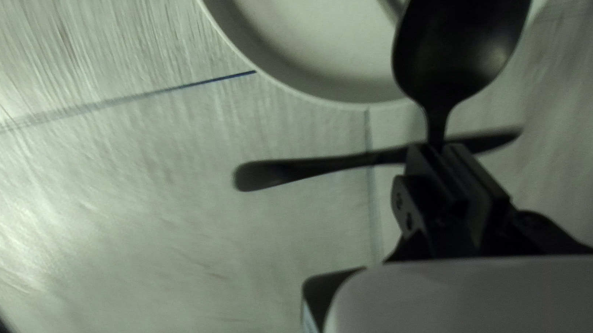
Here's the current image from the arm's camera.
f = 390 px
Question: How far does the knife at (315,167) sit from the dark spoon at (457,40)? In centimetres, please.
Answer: 18

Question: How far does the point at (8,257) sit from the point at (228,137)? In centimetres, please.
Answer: 18

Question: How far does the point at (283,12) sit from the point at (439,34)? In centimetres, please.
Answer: 13

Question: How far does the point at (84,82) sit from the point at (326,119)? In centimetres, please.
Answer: 16

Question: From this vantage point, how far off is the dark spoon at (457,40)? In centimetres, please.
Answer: 13

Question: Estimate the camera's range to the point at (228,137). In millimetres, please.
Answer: 274

